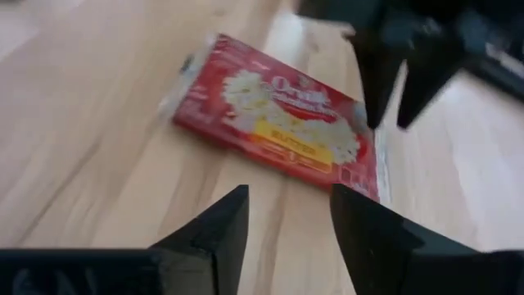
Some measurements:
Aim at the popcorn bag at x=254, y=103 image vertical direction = up
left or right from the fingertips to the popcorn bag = left
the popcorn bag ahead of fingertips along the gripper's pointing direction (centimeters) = 9.6
